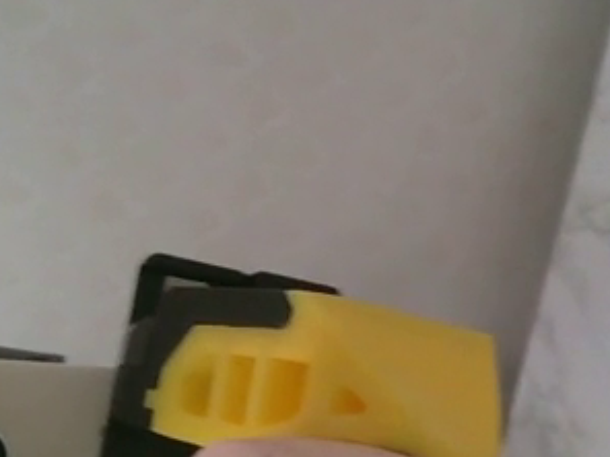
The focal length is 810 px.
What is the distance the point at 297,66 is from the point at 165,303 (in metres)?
0.562

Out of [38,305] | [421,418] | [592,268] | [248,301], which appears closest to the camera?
[421,418]

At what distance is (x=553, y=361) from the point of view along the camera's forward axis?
2.206ft

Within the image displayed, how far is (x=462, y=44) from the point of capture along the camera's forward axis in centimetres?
71.5

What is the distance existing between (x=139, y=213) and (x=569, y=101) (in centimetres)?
39.9

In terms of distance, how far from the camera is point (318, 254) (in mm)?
723

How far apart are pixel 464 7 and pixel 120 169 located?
32.0 centimetres

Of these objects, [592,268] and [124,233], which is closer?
[592,268]

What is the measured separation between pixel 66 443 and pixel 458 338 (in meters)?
0.093

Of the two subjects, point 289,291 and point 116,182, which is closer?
point 289,291

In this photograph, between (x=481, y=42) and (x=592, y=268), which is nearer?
(x=592, y=268)

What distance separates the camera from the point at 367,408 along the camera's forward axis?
10.4cm

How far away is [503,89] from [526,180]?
8.6 centimetres

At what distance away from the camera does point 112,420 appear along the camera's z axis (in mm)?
164

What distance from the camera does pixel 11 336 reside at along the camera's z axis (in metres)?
0.685

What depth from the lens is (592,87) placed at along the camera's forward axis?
0.745m

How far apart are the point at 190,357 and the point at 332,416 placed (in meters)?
0.037

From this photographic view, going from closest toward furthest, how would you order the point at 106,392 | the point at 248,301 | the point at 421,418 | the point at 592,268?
the point at 421,418, the point at 248,301, the point at 106,392, the point at 592,268

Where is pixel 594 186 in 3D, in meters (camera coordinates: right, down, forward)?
(0.240, -0.036, 0.657)

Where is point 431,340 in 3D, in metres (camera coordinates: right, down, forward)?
(0.018, 0.016, 0.115)

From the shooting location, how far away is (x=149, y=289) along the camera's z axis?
0.586ft

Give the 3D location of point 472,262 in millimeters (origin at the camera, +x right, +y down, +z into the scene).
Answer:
(159, 32, 755)

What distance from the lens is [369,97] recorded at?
27.82 inches
